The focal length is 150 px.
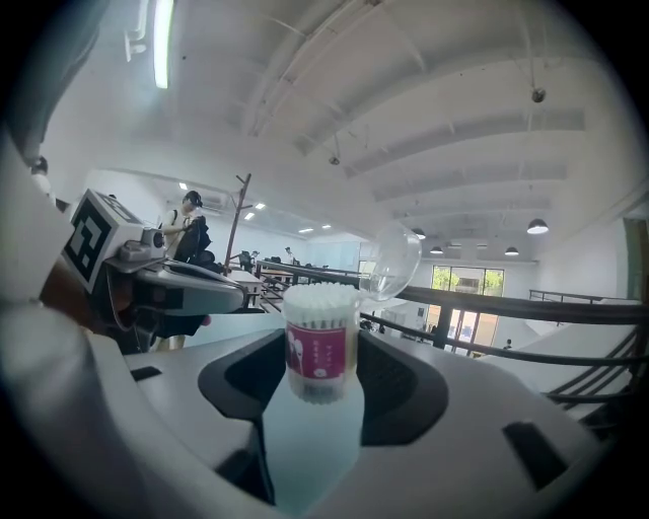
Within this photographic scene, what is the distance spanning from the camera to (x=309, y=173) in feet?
11.74

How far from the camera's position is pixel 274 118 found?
2308 mm

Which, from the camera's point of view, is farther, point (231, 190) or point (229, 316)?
point (231, 190)

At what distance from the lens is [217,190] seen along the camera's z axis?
247.5cm

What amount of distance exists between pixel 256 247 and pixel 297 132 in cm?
400.2

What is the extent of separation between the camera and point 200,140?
2026 mm

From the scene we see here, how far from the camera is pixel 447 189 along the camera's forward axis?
3.33 metres

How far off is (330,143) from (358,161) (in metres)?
1.03

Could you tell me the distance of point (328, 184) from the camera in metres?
3.94

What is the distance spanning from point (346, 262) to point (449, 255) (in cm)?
432.1

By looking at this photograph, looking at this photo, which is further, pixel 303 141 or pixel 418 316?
pixel 418 316

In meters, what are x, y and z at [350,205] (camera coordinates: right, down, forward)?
(0.780, -1.570, 4.516)

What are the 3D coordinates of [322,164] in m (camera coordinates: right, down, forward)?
(-0.050, -2.448, 3.721)

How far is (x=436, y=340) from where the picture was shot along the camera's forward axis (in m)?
0.59

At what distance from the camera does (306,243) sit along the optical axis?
20.199 feet

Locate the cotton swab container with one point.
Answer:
(321,344)

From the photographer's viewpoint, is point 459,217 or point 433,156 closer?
point 433,156
